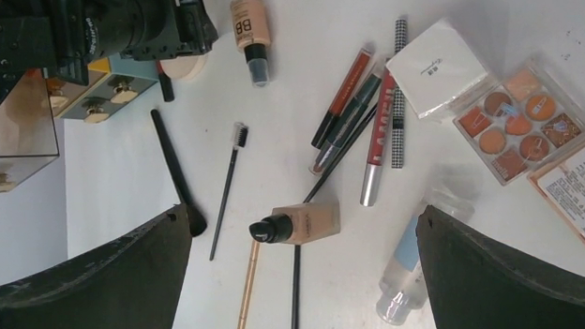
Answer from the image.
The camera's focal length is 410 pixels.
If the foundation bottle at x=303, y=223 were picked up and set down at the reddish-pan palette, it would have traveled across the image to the right.
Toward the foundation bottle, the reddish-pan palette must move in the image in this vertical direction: down.
